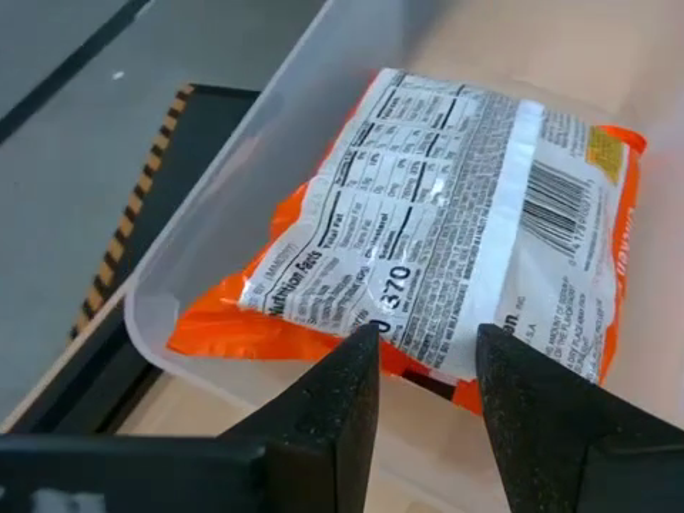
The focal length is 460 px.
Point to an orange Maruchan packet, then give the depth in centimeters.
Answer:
(451, 214), 12.3 centimeters

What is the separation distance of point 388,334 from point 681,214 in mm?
140

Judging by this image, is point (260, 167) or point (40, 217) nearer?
point (260, 167)

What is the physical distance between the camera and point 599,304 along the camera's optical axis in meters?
0.120

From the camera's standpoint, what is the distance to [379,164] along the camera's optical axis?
0.443 ft

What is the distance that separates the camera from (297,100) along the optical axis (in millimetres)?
156

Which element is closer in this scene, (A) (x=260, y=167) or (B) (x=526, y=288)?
(B) (x=526, y=288)

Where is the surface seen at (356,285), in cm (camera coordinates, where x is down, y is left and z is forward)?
(0.8, -0.4, 11.9)

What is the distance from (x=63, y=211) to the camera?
1194 millimetres

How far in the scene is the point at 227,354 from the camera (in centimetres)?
12.6

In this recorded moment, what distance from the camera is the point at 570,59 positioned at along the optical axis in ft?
0.664

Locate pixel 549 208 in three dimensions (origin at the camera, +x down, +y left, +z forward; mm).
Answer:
(-13, -59, 125)

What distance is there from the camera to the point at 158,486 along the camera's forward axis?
0.122 feet

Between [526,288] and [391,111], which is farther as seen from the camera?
[391,111]

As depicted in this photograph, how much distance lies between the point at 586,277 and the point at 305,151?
10.5 centimetres

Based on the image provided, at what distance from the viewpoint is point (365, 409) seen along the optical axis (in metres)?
0.079

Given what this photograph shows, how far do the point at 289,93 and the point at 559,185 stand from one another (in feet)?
0.290

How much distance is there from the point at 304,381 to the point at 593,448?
0.043m
